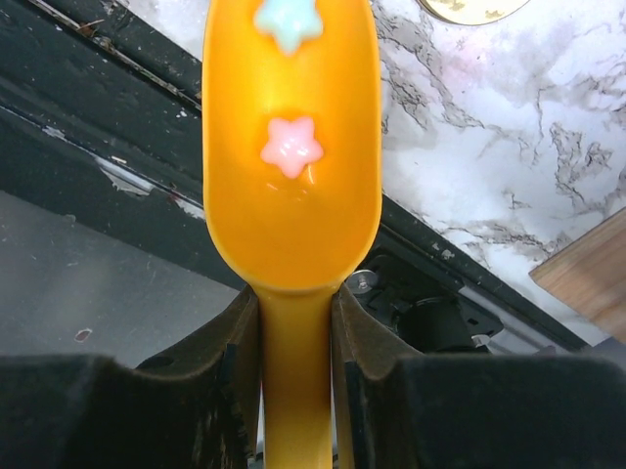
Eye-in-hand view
<question>Q: distance between the yellow-orange scoop located at <291, 230> and the spot at <342, 231>? Give it in meters.</question>
<answer>0.016</answer>
<question>Say the depth of the yellow-orange scoop located at <291, 230>. Give it in meters.</question>
<answer>0.116</answer>
<question>From where the camera is, is the spot at <342, 231> the more distant one compared to the spot at <220, 353>?</question>
<answer>Yes</answer>
<question>Does the spot at <290, 17> or the spot at <45, 223> sit farther from the camera?</question>
<answer>spot at <45, 223></answer>
<question>Depth to the spot at <609, 305>, please. Give it in meters.</question>
<answer>0.401</answer>
<question>Which is closer: the spot at <181, 232>, the spot at <57, 395>?</question>
<answer>spot at <57, 395></answer>
